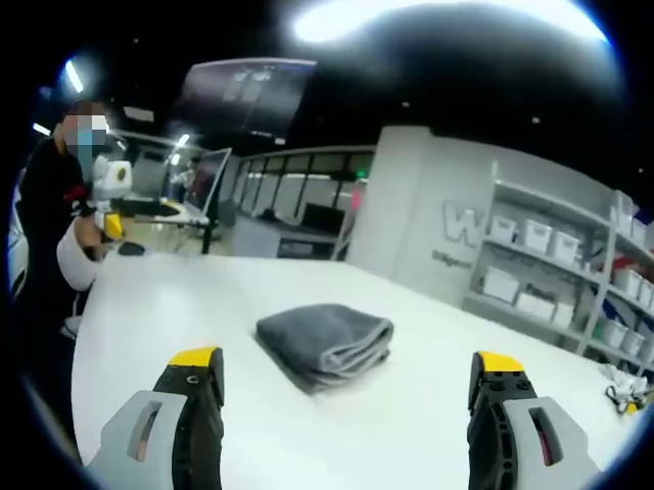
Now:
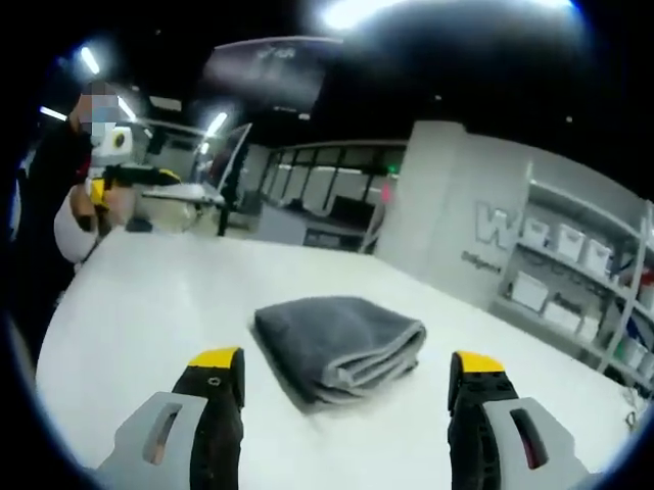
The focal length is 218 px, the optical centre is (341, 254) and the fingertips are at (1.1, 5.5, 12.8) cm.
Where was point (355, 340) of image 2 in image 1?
[338, 336]
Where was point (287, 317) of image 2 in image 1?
[285, 323]
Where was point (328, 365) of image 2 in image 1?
[321, 355]
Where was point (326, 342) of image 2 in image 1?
[317, 339]
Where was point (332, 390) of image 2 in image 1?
[326, 374]
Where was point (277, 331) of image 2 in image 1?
[277, 334]
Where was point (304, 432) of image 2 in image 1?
[308, 409]
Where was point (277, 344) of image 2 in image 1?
[279, 344]
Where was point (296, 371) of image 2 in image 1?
[297, 362]
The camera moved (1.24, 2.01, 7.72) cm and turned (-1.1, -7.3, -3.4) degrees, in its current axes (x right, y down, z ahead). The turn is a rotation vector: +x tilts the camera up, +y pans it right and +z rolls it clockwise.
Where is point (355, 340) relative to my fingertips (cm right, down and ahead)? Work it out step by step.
Same point in image 1: (338, 336)
Lens distortion: small
With the camera's turn undone = (338, 336) rotated by (1.1, 7.3, 3.4) degrees = (361, 332)
Parallax in y = 332 - 340 = -8 px, too small to triangulate
Depth by eye ≈ 24.6 cm
Right of the camera ≈ 1.7 cm
Down from the camera ≈ 10.4 cm
From the fingertips = (right, down, depth) - fingertips = (1.7, 10.4, 24.6) - (1.1, 5.5, 12.8) = (0.6, 4.9, 11.8) cm
Between the fingers? no
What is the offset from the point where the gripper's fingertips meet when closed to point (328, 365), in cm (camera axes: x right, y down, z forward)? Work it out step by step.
Same point in image 1: (321, 355)
Lens distortion: small
With the camera's turn undone = (321, 355) rotated by (1.1, 7.3, 3.4) degrees = (343, 349)
Parallax in y = 349 - 365 = -16 px
Pixels from centre = 349 - 254 = 95 px
Depth = (focal length · move down - pixels from centre · move ahead) / parallax = (218 · 2.01 - 95 · 7.72) / (-16) = (438.18 - 733.4) / (-16) = -295.22 / (-16) = 18.5 cm
Right of the camera ≈ -1.1 cm
Down from the camera ≈ 10.5 cm
From the fingertips = (right, down, depth) - fingertips = (-1.1, 10.5, 18.5) - (1.1, 5.5, 12.8) = (-2.2, 5.0, 5.7) cm
Between the fingers? no
